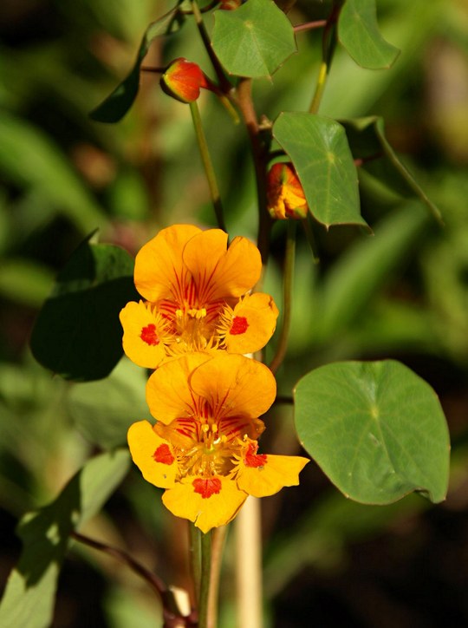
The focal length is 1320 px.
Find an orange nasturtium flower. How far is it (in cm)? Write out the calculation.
Position in the image: (210, 436)
Opposite edges: (199, 353), (220, 525)
Span in pixels = sqrt((220 - 199)^2 + (525 - 353)^2) = 173 px
Real span ≈ 5.0 cm
Depth = focal length * real span / span in pixels = 1320 * 5.0 / 173 = 38.2 cm
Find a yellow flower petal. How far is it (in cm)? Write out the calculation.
Position in the image: (235, 385)
Opposite edges: (193, 373), (275, 395)
Span in pixels = sqrt((275 - 193)^2 + (395 - 373)^2) = 85 px
Real span ≈ 2.4 cm
Depth = focal length * real span / span in pixels = 1320 * 2.4 / 85 = 37.3 cm
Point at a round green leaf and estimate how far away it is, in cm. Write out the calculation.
Position in the image: (374, 431)
Opposite edges: (303, 377), (447, 483)
Span in pixels = sqrt((447 - 303)^2 + (483 - 377)^2) = 179 px
Real span ≈ 5.5 cm
Depth = focal length * real span / span in pixels = 1320 * 5.5 / 179 = 40.6 cm
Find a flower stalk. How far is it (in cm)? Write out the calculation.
Position in the image: (287, 297)
Opposite edges: (273, 373), (294, 220)
Span in pixels = sqrt((294 - 273)^2 + (373 - 220)^2) = 154 px
Real span ≈ 4.8 cm
Depth = focal length * real span / span in pixels = 1320 * 4.8 / 154 = 41.1 cm
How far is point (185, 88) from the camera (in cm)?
40.0
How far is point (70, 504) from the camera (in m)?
0.46
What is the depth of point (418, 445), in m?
0.41
